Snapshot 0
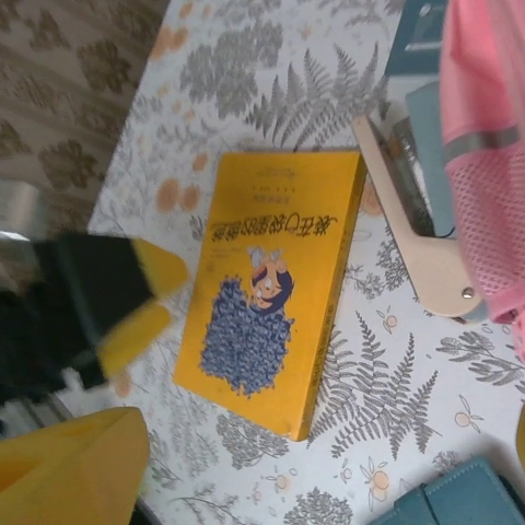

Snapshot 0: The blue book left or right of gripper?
right
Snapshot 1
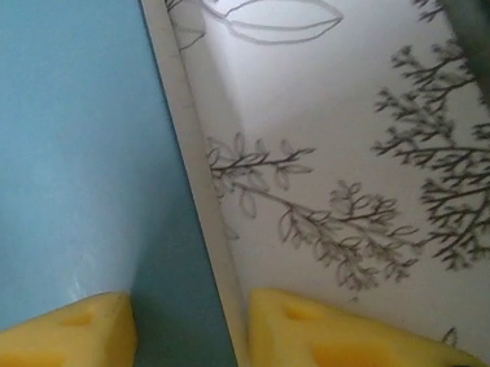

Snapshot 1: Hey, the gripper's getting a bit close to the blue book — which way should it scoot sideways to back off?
right
